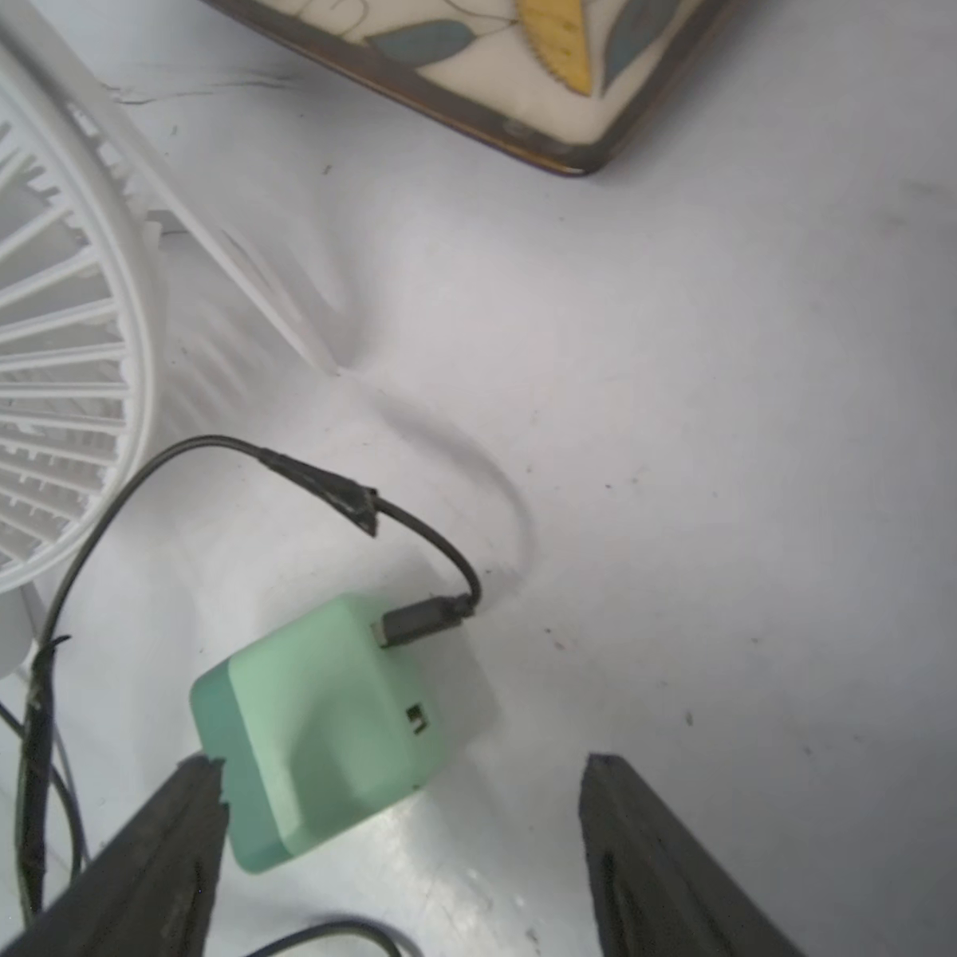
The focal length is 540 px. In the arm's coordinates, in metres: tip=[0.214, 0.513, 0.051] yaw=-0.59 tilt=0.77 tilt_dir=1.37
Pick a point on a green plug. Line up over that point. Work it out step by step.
Green plug: at (323, 729)
Where the gripper would land: (428, 774)
Offset right in the image ≈ -0.020 m
Offset up in the image ≈ 0.007 m
Image right, in the arm's axes = (cos(yaw), sin(yaw)) = (cos(-0.59), sin(-0.59)) = (0.831, -0.556)
Image up, in the arm's axes = (-sin(yaw), cos(yaw)) = (0.556, 0.831)
Move = offset right · image right + offset up · image up = -0.020 · (0.831, -0.556) + 0.007 · (0.556, 0.831) = (-0.013, 0.017) m
Target = tip + move = (0.214, 0.513) + (-0.013, 0.017) = (0.201, 0.530) m
Length of the move = √((-0.013)² + 0.017²) = 0.021 m
Lined up to begin with (within 0.02 m)? 0.021 ≥ 0.02, so no
